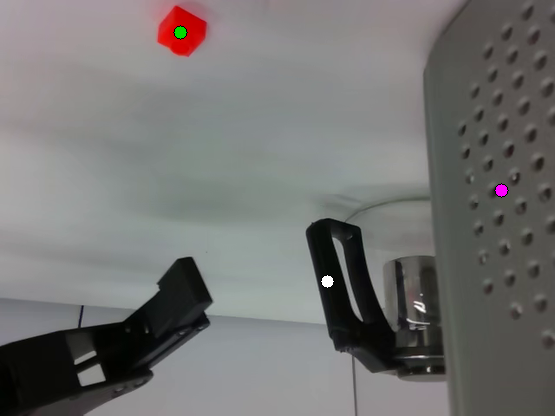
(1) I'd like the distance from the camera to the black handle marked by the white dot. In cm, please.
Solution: ~35.9 cm
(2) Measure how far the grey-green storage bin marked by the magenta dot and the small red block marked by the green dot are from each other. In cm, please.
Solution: ~14.4 cm
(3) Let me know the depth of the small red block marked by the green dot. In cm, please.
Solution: ~22.7 cm
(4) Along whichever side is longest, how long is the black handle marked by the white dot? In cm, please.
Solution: ~10.9 cm
